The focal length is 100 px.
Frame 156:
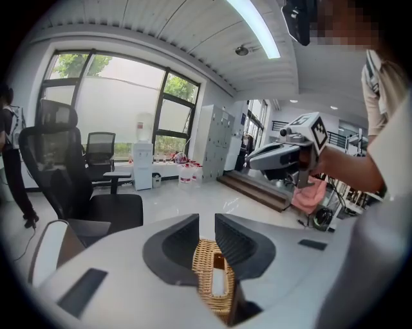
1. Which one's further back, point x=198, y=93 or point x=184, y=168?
Point x=198, y=93.
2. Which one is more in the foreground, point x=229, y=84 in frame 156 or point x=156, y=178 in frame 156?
Point x=156, y=178 in frame 156.
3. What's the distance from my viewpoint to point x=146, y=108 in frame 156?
1.69 m.
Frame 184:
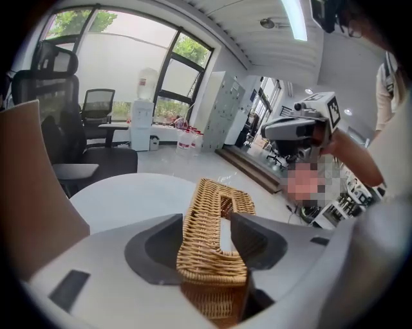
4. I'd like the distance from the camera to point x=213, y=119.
2.02 m.
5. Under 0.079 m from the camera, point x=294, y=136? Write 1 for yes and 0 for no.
0
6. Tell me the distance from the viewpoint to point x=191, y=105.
2.18 m.
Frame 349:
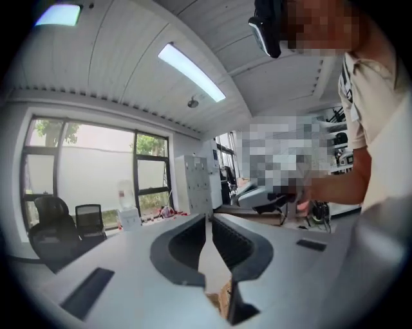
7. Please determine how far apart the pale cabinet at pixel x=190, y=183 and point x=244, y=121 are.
2.31 m.
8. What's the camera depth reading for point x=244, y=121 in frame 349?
2.55 m.
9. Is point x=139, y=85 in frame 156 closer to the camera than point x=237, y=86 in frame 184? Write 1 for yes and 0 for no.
1
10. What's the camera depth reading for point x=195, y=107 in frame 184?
2.16 m.
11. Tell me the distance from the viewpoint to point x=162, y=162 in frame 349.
2.59 m.
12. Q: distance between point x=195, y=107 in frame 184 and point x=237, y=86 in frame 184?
1.15 m.
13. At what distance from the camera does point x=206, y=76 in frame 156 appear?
1.97 m.
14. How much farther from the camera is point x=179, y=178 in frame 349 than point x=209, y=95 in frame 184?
0.54 m.
